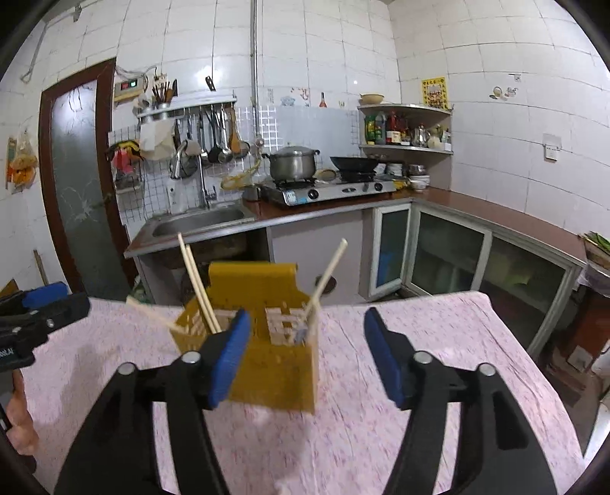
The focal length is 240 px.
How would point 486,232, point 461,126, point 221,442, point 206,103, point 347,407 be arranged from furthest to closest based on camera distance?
point 461,126
point 206,103
point 486,232
point 347,407
point 221,442

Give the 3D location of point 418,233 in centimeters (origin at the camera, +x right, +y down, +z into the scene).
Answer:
(69.5, -10.2, 133.7)

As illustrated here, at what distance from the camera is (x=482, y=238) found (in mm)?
933

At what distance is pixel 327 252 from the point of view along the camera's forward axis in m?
1.242

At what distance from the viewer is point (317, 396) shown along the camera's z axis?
261 mm

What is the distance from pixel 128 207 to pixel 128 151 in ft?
1.162

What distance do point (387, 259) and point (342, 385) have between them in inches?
48.13

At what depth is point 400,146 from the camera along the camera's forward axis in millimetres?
1466

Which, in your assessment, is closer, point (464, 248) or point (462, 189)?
point (464, 248)

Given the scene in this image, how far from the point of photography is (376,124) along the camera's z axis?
5.111 feet

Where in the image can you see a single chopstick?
(327, 277)

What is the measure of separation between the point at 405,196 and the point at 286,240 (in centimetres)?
79.0

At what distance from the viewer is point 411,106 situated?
51.60 inches

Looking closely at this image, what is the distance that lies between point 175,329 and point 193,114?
130.9cm

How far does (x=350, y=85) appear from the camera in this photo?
1.463 metres

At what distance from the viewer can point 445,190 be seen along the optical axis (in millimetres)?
1541

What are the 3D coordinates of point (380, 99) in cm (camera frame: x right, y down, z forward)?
(56.4, -113.1, 144.1)

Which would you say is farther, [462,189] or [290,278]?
[462,189]
